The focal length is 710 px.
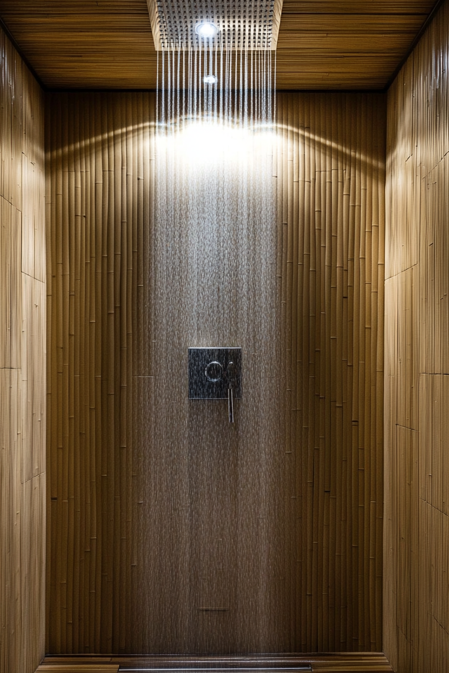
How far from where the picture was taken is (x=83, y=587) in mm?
3543

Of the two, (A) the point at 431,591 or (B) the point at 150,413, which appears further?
(B) the point at 150,413

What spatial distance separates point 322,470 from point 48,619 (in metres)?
1.55

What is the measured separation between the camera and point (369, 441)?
358cm

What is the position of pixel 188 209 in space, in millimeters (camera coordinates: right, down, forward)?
(-180, -633, 3519)

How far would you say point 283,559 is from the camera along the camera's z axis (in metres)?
3.53

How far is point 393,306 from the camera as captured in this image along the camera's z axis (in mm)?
3413

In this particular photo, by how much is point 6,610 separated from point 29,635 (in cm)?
44

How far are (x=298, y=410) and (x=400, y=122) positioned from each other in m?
1.46

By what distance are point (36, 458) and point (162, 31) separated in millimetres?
1993

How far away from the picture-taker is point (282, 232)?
3576 millimetres

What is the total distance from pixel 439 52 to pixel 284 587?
2533mm

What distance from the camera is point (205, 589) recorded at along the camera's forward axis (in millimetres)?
3502

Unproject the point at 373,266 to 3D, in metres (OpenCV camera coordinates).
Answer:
(0.75, -0.36, 3.59)

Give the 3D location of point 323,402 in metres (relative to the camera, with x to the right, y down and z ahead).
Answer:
(0.49, 0.33, 3.56)

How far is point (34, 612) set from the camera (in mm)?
3321

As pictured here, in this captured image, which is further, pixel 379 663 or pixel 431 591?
pixel 379 663

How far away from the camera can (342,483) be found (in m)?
3.56

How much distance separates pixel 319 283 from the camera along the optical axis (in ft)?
11.8

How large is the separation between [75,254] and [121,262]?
235 mm
